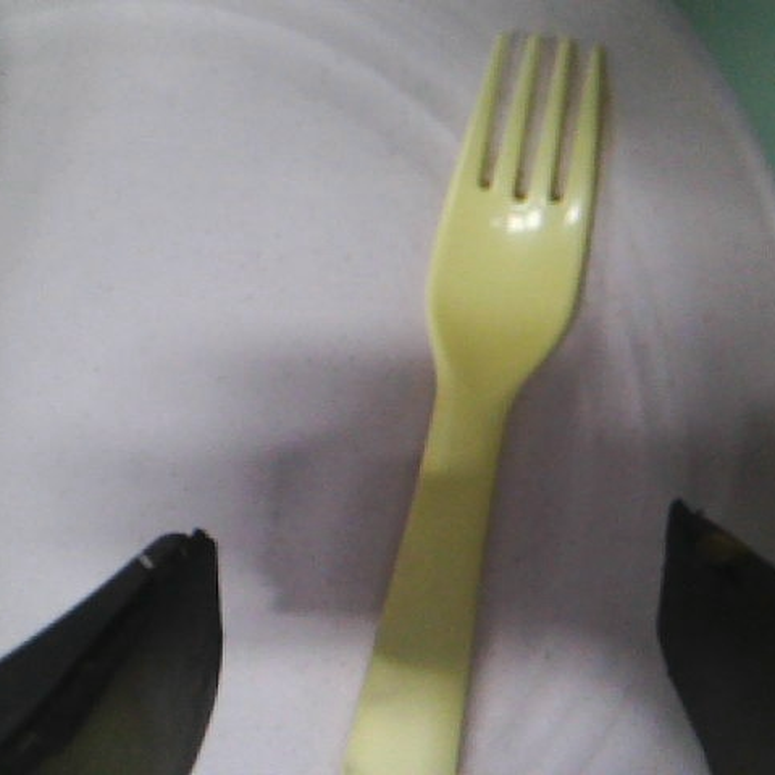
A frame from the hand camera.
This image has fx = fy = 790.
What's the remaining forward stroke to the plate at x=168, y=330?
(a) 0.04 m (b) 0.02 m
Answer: a
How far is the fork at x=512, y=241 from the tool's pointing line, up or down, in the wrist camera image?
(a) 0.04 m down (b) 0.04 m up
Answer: b
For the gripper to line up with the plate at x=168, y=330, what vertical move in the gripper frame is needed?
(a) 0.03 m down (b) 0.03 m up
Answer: b
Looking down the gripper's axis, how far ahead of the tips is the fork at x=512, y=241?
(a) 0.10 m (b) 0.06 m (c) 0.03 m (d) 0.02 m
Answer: c
